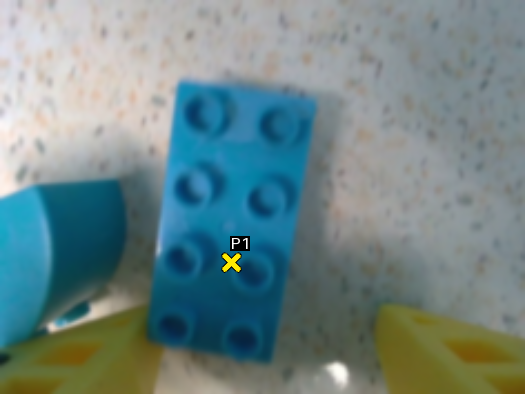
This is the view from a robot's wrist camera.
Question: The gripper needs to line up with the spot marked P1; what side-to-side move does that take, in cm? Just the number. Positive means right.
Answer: -0.9

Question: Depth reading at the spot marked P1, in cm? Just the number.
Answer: 7.5

